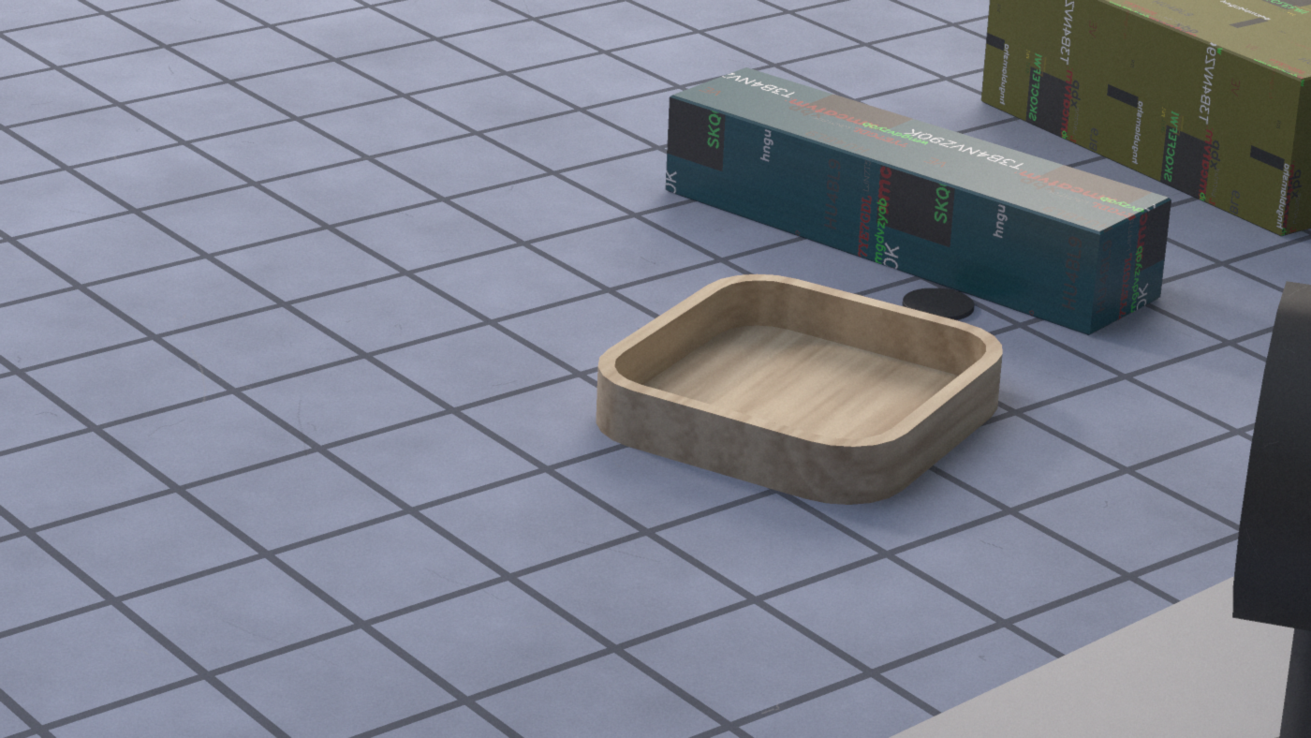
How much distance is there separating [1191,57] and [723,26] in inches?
9.67

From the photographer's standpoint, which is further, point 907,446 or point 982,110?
point 982,110

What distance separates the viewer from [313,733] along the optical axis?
84.8cm

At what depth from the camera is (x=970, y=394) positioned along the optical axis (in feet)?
3.344

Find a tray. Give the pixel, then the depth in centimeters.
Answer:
(800, 388), 104.7 centimeters

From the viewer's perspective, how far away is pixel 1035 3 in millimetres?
1269

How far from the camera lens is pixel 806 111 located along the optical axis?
1180mm

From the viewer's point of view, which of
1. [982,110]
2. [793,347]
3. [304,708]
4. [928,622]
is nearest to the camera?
[304,708]

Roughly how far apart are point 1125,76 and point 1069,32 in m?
0.033

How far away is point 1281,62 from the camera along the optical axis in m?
1.180

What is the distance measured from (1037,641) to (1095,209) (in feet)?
0.782

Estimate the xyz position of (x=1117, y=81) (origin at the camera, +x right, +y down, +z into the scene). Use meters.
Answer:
(0.175, -0.109, 1.241)

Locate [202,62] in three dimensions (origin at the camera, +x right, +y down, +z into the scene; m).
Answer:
(-0.182, -0.123, 1.315)

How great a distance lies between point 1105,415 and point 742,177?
0.195 meters

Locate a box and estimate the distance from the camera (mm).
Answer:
[920, 199], 1130 mm

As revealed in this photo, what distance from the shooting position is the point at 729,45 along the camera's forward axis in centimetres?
136.0

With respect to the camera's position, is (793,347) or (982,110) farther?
(982,110)

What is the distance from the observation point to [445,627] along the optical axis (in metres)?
0.901

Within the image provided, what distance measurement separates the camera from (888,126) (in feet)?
3.835
